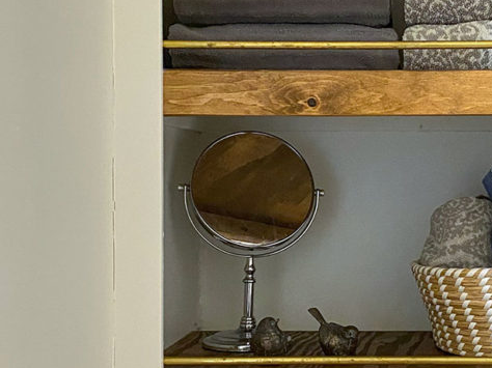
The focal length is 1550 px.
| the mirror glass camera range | 2.33 meters |
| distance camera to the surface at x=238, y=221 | 2.33 meters |
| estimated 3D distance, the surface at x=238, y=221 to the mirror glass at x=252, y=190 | 0.05 meters |
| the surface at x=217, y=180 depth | 2.31 meters |
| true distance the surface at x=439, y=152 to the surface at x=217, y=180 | 0.40 meters |
